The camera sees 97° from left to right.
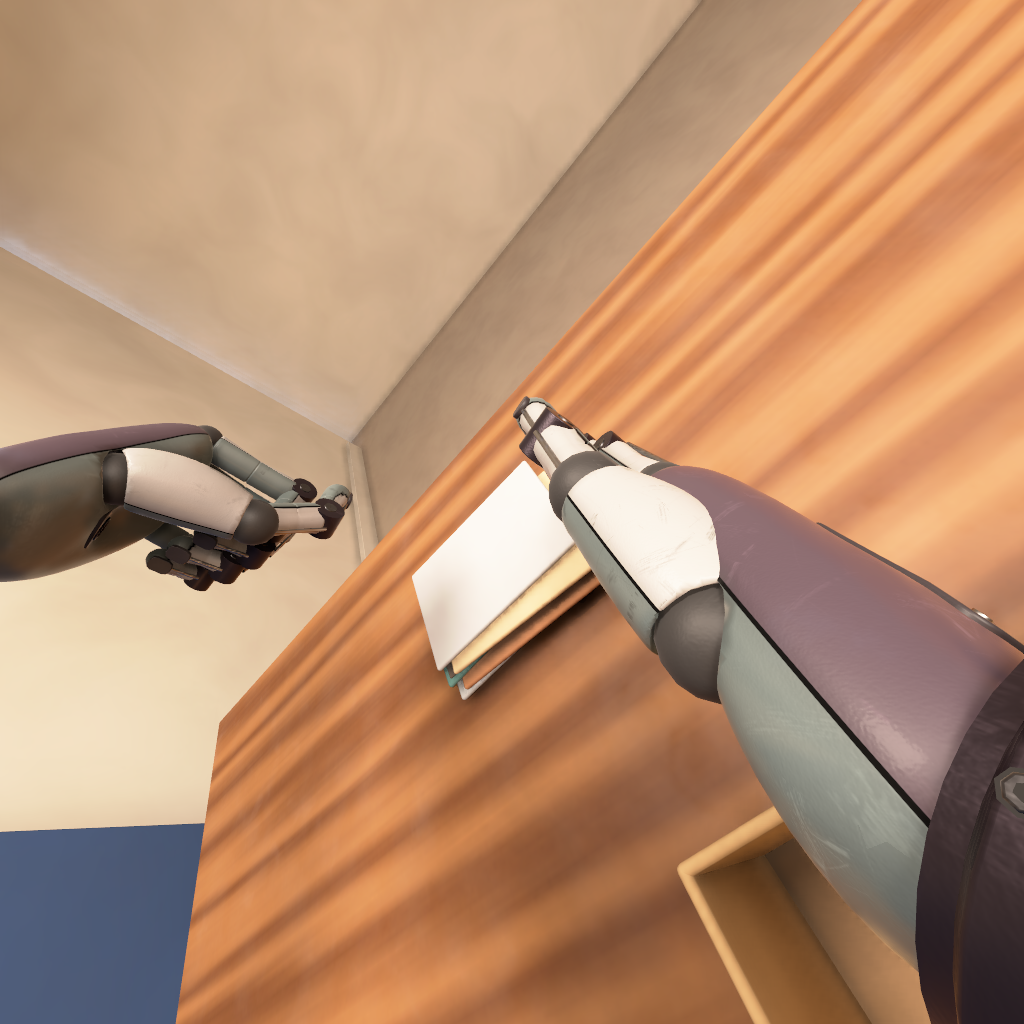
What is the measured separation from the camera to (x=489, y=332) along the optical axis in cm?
224.7

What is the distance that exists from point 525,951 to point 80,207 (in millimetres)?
2895

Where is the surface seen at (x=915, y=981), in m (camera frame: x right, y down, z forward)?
(0.121, 0.141, 0.134)

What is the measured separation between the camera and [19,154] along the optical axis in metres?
1.750

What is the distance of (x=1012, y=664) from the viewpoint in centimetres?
5.3

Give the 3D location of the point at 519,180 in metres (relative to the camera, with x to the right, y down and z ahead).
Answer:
(0.040, -1.747, 2.361)

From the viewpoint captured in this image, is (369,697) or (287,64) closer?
(369,697)

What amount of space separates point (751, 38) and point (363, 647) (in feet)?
8.623

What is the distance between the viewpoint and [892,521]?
185 millimetres

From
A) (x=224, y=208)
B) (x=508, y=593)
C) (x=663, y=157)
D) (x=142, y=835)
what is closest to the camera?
(x=508, y=593)

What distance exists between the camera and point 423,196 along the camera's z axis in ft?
7.430

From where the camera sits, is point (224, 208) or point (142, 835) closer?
point (142, 835)

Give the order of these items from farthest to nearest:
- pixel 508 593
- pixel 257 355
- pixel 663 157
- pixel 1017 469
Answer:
1. pixel 257 355
2. pixel 663 157
3. pixel 508 593
4. pixel 1017 469

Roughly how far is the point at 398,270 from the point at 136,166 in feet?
3.649

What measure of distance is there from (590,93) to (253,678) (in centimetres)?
295.4

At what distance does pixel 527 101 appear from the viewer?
2173 mm

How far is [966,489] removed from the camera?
174 millimetres

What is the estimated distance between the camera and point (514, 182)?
235.9 centimetres

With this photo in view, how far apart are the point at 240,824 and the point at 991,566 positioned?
584 mm

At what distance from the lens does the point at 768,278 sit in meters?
0.277

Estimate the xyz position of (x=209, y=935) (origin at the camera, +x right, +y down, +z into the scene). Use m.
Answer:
(-0.265, 0.370, 0.392)

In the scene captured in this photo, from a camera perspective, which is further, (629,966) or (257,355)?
(257,355)

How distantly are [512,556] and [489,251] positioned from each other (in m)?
2.687
